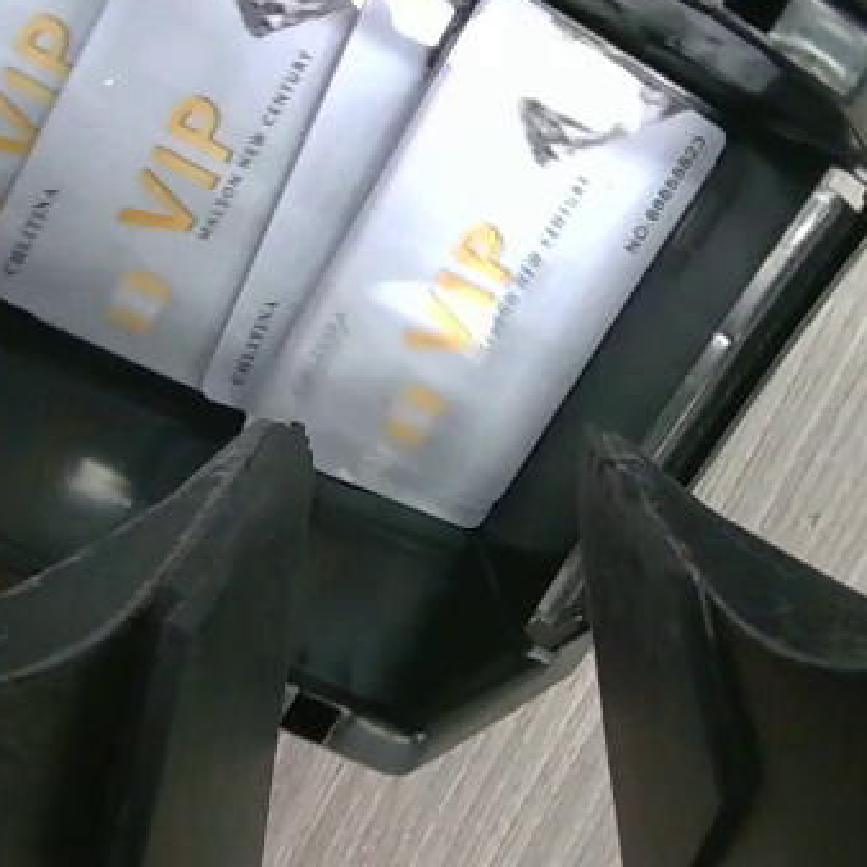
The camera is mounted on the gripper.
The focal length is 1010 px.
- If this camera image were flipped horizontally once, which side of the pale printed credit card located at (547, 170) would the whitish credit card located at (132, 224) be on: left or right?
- right
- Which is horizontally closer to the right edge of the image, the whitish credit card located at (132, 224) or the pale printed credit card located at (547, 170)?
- the pale printed credit card
